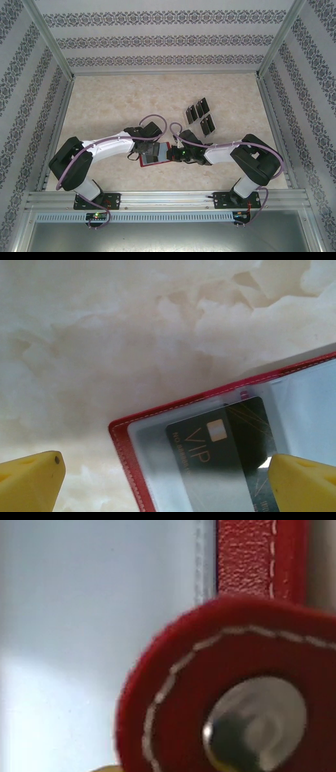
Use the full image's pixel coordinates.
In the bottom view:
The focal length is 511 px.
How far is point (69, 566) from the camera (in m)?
0.10
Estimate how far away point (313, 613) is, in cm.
5.2
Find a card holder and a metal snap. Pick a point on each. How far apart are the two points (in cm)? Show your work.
Card holder: at (101, 543), depth: about 9.0 cm
Metal snap: at (255, 728), depth: about 5.2 cm
Difference across the image: about 2.9 cm
Depth difference = 9.0 - 5.2 = 3.8 cm
Distance = sqrt(difference across the image^2 + depth difference^2) = sqrt(2.9^2 + 3.8^2) = 4.8 cm
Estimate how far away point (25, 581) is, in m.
0.10
